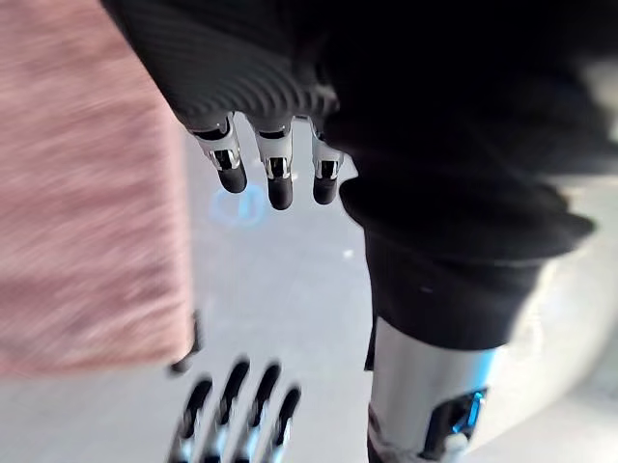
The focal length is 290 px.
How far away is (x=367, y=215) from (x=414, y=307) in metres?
0.034

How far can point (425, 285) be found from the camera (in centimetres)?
9.1

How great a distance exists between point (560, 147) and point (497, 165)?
10 mm

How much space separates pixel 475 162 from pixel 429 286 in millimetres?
43

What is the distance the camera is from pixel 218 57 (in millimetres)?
89

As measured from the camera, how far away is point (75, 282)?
0.583 ft

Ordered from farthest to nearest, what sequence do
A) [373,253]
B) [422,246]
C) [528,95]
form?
[373,253], [422,246], [528,95]

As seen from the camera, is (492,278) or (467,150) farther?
(492,278)

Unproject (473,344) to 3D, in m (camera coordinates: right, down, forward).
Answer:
(0.051, 0.034, 0.097)

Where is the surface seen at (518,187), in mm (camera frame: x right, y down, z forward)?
(41, -11, 61)

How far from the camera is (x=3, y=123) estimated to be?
0.464ft

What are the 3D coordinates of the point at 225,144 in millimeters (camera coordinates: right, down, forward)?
(-43, -45, 135)

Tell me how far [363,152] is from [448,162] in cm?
2.0

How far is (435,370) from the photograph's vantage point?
4.12 inches

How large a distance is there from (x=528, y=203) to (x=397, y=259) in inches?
1.50

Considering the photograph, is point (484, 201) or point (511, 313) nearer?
point (484, 201)

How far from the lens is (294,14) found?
0.208 ft

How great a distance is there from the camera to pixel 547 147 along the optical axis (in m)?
0.055

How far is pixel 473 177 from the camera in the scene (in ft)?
0.204

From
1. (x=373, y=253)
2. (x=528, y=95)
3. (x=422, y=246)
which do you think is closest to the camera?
(x=528, y=95)

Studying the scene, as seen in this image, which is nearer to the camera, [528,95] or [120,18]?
[528,95]

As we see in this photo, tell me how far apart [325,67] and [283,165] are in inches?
3.59

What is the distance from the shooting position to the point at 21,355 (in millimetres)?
174
